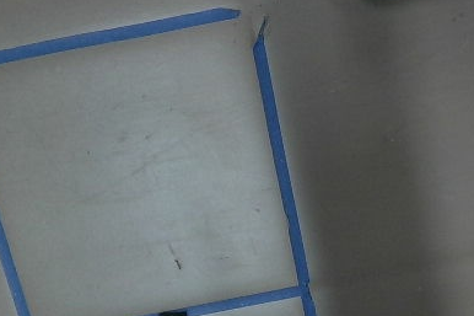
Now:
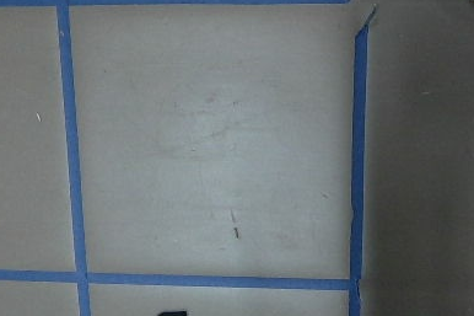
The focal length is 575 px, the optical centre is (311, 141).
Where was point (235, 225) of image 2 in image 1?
[175, 257]
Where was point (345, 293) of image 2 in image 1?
[298, 299]
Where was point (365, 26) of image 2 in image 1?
[260, 36]
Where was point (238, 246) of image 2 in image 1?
[183, 277]
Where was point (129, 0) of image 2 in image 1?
[17, 56]
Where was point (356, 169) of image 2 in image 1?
[282, 177]
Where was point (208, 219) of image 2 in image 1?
[146, 257]
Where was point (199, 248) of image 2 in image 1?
[144, 288]
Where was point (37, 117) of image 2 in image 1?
out of view
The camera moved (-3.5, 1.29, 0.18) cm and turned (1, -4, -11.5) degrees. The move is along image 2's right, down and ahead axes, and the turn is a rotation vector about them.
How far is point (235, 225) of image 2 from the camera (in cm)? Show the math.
Match in image 1: (175, 257)
Lens distortion: small
Corrected for the turn = (175, 257) rotated by (-1, 4, 11.5) degrees = (195, 240)
Disparity in x = 195 − 235 = -40 px
Pixels from centre = 195 − 311 = -116 px
Depth = (focal length × move right − pixels from centre × move ahead) ÷ disparity = (575 × (-3.5) − (-116) × 0.18) ÷ (-40) = (-2012.5 − (-20.88)) ÷ (-40) = -1991.62 ÷ (-40) = 49.8 cm
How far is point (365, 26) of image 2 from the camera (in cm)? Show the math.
Match in image 1: (260, 36)
Lens distortion: small
Corrected for the turn = (260, 36) rotated by (-1, 4, 11.5) degrees = (321, 43)
Disparity in x = 321 − 365 = -44 px
Pixels from centre = 321 − 311 = 10 px
Depth = (focal length × move right − pixels from centre × move ahead) ÷ disparity = (575 × (-3.5) − 10 × 0.18) ÷ (-44) = (-2012.5 − 1.8) ÷ (-44) = -2014.3 ÷ (-44) = 45.8 cm
